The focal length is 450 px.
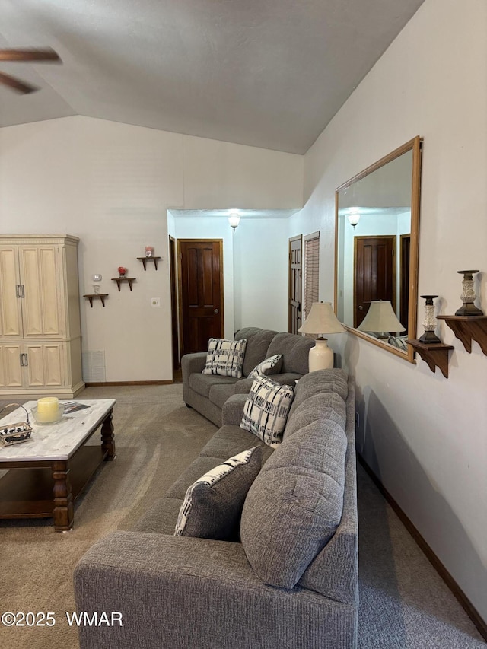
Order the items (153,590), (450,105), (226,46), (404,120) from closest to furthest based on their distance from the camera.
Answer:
1. (153,590)
2. (450,105)
3. (404,120)
4. (226,46)

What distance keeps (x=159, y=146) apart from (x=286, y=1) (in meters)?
3.51

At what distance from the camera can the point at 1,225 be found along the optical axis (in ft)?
18.5

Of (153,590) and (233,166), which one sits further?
(233,166)

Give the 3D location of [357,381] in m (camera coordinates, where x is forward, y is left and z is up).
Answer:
(3.67, -0.92, -0.46)

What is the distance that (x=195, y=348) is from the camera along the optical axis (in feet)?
24.8

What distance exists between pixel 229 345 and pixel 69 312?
82.1 inches

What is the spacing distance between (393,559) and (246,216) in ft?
17.2

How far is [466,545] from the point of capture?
6.37ft

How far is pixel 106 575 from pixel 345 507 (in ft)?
2.42

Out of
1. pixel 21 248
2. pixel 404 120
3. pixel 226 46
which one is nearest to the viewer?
pixel 404 120

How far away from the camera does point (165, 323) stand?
5945mm

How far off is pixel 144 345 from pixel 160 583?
15.7 feet

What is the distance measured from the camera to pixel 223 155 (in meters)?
5.67

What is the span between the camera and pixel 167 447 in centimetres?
380

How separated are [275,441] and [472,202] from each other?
5.35 feet

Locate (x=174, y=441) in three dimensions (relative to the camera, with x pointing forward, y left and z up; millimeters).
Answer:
(3934, 596, -1014)

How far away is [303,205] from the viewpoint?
5.82 meters

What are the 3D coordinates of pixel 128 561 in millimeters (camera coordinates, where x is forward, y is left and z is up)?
(1363, 346, -710)

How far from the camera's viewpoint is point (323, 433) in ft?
5.61

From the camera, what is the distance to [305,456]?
1528mm

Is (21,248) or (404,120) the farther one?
(21,248)

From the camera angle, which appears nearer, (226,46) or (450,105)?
(450,105)
